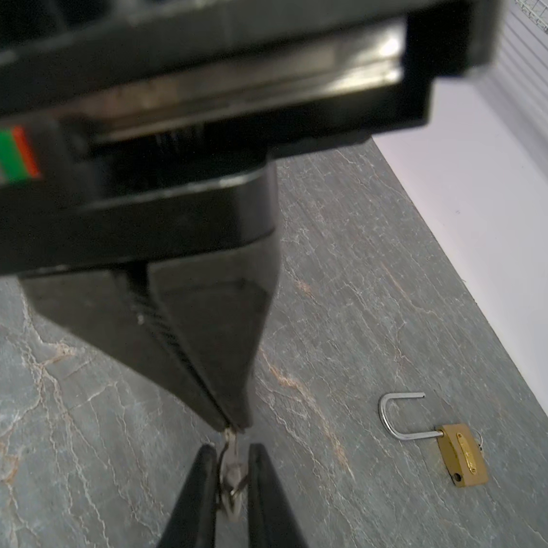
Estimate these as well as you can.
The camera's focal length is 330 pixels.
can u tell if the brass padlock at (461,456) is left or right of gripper right
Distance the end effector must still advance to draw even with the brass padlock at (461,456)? 16.9 centimeters
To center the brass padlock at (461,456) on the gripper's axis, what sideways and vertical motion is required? right 25.2 centimeters and down 23.3 centimeters
